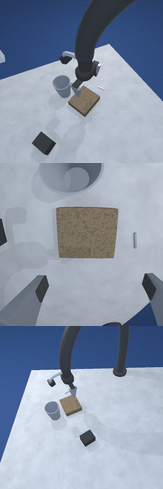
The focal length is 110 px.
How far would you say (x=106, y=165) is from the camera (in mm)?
182

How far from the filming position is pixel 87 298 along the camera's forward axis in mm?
305

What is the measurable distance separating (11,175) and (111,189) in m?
0.23

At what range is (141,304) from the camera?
1.045ft

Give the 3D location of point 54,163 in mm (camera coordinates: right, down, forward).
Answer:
(-42, -119, 133)

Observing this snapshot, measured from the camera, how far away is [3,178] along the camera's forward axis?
19.1 centimetres

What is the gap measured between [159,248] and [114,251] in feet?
0.46

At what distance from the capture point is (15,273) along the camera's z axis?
0.28 meters

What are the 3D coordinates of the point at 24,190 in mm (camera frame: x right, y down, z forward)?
(-125, -116, 204)

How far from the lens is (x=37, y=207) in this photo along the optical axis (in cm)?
21.8

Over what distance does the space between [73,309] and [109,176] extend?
38.1cm

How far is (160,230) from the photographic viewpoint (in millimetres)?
223

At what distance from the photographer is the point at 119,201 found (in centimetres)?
20.8

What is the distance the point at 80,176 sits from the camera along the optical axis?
190mm

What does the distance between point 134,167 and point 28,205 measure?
239 millimetres

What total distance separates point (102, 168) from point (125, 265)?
0.728 ft

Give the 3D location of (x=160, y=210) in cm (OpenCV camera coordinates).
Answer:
(18.1, -8.0, 20.6)

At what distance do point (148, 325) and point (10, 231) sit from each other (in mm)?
2653
